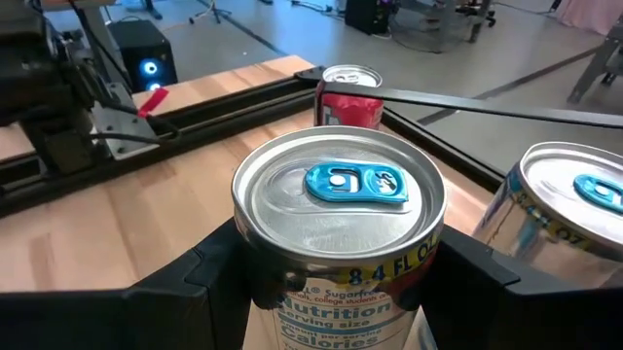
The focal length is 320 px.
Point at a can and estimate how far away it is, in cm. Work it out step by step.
Pixel: (338, 191)
Endpoints: (244, 238), (437, 238)
Span in pixels = 437 - 244 = 193 px
Real span ≈ 4.5 cm
Depth = focal length * real span / span in pixels = 320 * 4.5 / 193 = 7.5 cm
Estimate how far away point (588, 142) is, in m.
1.886
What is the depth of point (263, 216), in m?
0.076
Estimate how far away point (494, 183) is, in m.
0.353
